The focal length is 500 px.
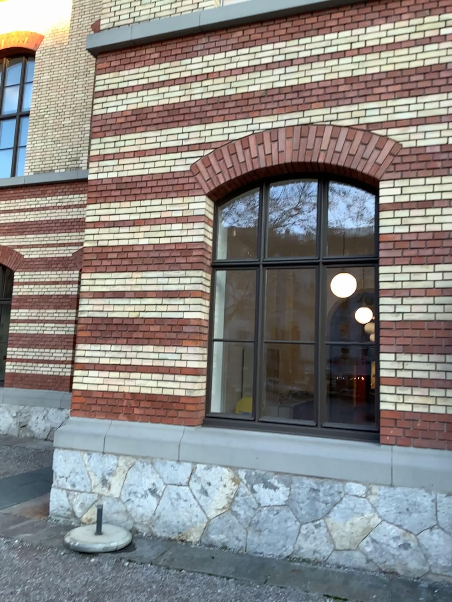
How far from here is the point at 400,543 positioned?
4.00m

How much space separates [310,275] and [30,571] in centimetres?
345

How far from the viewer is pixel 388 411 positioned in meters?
4.27

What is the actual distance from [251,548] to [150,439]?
4.43 feet

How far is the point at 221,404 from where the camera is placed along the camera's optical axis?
499cm

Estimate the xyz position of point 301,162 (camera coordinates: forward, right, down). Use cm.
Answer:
(485, 74, -129)

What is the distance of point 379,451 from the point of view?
165 inches

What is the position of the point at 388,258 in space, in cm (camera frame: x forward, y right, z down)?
(450, 148, -32)

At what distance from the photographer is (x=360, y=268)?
473cm

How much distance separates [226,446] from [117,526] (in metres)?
1.22

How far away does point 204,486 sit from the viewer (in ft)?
15.1

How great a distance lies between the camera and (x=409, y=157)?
14.8 ft

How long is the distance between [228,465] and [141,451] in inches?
35.9

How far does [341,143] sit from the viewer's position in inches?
187

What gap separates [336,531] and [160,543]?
4.94 ft

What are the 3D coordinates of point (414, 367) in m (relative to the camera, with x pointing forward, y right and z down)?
(4.25, 1.61, 0.62)

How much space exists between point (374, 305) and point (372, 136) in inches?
62.6

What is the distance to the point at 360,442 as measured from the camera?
4.28 meters
